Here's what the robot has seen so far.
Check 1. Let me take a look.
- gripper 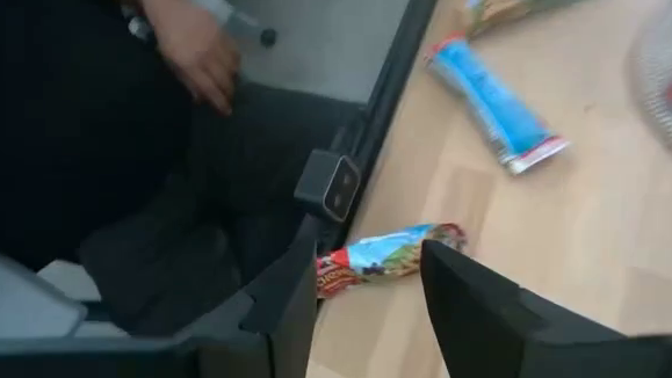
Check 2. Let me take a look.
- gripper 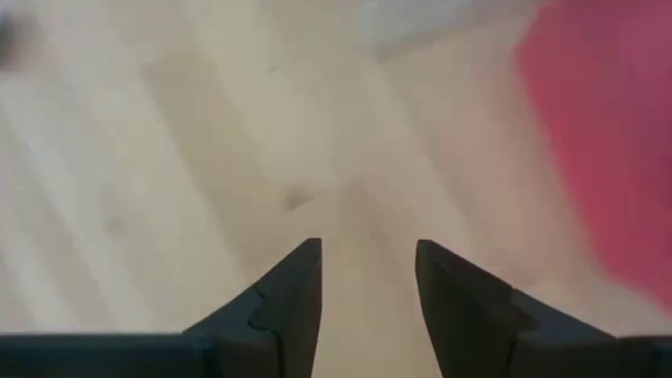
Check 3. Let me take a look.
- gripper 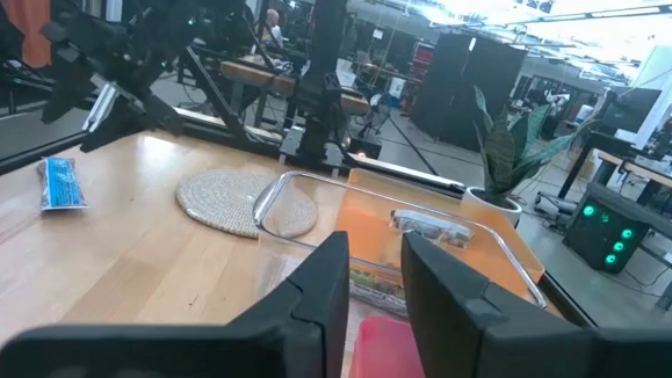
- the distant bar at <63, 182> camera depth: 16 inches
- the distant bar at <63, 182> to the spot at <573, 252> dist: 137 inches
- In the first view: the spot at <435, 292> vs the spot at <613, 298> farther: the spot at <613, 298>
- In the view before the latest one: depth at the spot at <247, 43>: 10 inches
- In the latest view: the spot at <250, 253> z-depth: 16 inches
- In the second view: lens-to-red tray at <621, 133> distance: 9 inches
